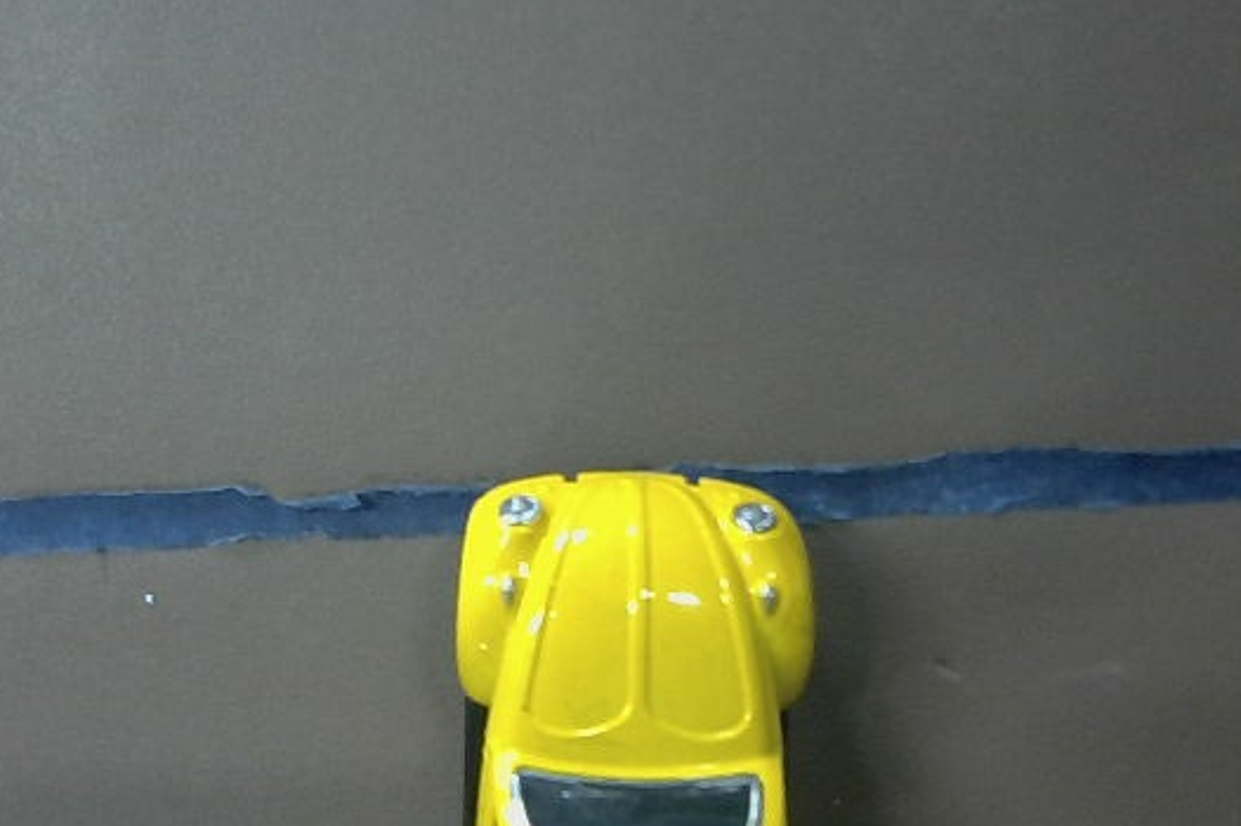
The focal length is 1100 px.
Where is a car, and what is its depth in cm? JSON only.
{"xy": [631, 602], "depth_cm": 12.7}
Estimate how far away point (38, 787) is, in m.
0.173
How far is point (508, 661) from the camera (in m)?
0.125
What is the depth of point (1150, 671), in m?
0.165
